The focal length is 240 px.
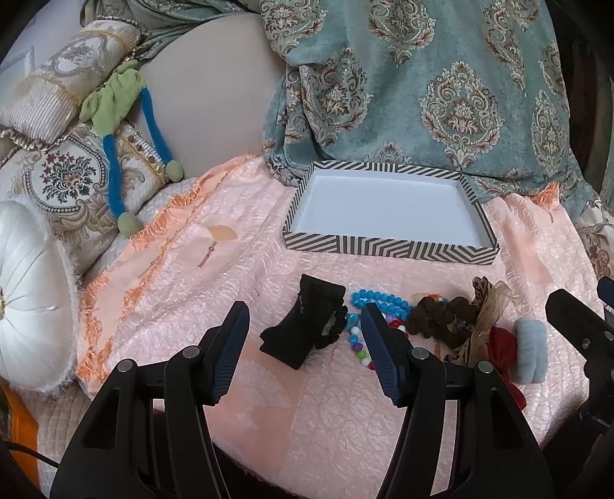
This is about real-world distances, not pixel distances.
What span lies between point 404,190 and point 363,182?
8.6cm

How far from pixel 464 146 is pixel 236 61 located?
0.600m

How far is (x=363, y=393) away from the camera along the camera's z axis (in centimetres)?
19.4

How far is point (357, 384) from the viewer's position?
0.664ft

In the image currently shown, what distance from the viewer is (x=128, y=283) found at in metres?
0.345

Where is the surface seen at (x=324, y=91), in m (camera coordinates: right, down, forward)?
(0.047, -0.357, 0.442)

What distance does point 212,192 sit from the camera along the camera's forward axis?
1.634 ft

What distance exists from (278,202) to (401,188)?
245mm

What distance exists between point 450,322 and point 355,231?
0.202 m

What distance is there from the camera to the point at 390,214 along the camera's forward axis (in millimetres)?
383

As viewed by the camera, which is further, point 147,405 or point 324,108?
point 324,108

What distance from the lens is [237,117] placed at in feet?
1.838

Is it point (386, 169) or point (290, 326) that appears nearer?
point (290, 326)

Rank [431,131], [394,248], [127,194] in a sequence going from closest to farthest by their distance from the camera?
[394,248], [431,131], [127,194]

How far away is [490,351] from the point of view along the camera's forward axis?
16.7cm

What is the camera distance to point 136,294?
323mm

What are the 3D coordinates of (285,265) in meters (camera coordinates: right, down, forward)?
(-0.026, 0.020, 0.330)
